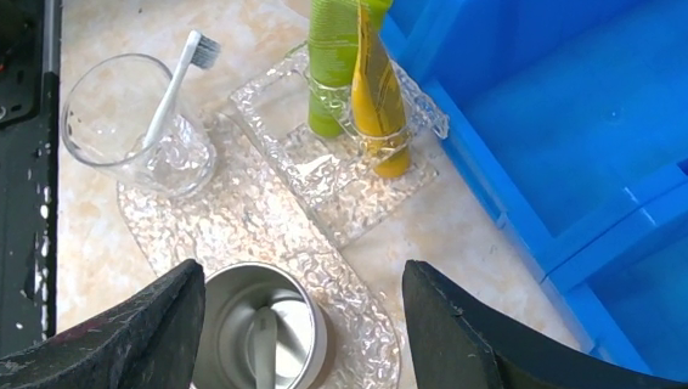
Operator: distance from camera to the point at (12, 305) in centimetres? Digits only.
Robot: 40.1
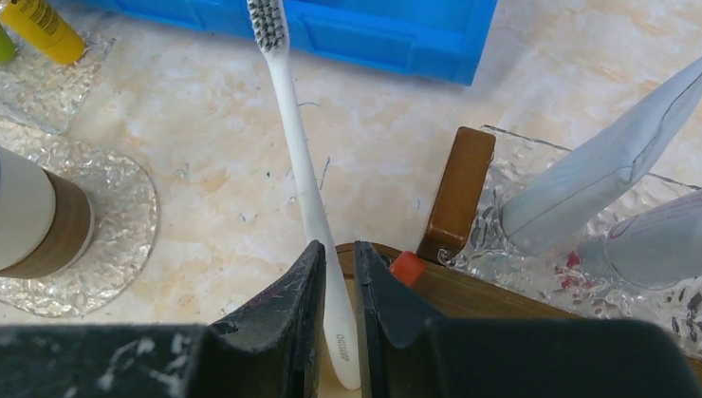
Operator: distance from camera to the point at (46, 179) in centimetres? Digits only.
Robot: 23.6
